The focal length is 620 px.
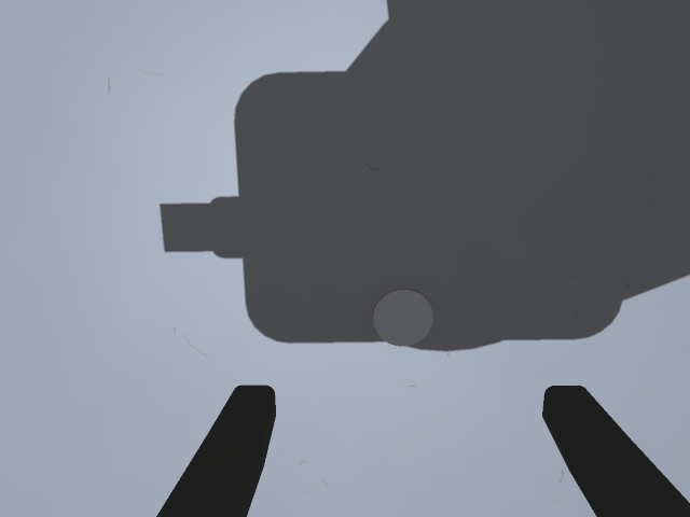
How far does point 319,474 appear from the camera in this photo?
0.900 feet

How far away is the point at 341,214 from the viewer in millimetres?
243

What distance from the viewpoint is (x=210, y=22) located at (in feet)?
0.733

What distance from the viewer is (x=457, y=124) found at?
23.3cm

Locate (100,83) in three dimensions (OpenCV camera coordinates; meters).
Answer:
(-0.091, -0.065, 0.229)

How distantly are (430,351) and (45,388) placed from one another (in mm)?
164

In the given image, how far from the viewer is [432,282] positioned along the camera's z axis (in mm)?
250

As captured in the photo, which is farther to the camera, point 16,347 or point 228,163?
point 16,347

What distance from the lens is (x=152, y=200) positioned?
241 mm

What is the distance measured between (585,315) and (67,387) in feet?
0.722

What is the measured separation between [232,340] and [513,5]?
0.169 meters

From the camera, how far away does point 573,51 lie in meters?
0.226

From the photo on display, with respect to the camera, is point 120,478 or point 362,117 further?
point 120,478

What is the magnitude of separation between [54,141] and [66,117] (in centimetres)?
1.0

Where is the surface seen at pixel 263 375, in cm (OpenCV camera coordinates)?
(-3.5, 5.0, 26.1)

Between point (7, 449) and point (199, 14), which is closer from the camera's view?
point (199, 14)

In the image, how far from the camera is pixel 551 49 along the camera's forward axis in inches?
8.91
